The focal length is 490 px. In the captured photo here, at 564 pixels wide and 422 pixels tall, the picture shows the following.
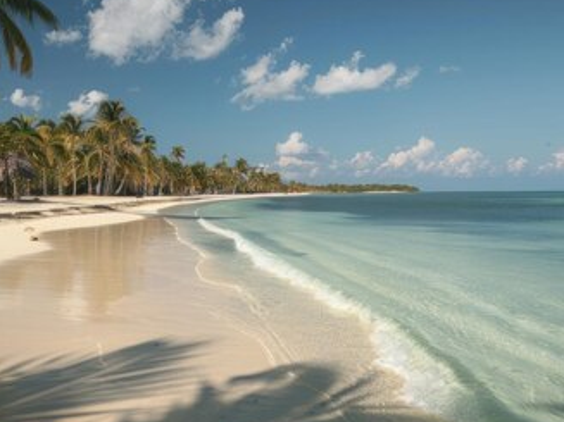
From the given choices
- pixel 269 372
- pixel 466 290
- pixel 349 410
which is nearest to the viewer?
pixel 349 410

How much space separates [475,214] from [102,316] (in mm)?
42883

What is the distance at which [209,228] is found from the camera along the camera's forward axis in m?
24.6

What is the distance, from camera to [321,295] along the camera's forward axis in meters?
8.09

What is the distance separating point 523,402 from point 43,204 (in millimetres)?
36506

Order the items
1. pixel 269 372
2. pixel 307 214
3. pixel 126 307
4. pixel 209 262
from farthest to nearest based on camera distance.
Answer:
1. pixel 307 214
2. pixel 209 262
3. pixel 126 307
4. pixel 269 372

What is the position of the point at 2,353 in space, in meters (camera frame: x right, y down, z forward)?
(-2.48, 1.28, 4.61)

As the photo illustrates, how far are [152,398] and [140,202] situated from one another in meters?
56.5

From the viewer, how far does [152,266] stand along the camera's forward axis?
11.0 m

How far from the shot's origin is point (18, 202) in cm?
3282

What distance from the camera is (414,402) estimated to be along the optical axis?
3789mm

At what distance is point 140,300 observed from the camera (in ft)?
23.8

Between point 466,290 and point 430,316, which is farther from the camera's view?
point 466,290

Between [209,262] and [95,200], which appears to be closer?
[209,262]

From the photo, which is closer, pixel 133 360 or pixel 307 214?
pixel 133 360

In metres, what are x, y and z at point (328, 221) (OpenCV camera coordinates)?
(3.24, 0.68, 32.83)

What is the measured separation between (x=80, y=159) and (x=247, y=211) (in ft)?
93.5

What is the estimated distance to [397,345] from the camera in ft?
17.5

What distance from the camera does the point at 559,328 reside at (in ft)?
20.7

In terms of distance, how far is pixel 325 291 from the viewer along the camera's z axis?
8.40 m

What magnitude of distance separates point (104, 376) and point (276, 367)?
1.43m

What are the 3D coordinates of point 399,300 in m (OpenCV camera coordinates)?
(1.96, 1.48, 7.97)

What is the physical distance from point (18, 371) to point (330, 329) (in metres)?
3.22
